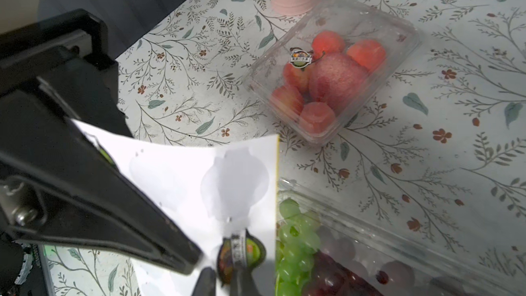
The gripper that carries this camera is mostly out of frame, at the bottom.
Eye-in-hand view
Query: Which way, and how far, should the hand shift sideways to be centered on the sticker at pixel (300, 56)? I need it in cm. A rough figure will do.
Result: right 8 cm
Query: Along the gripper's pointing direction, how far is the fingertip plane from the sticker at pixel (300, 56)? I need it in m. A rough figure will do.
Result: roughly 0.25 m
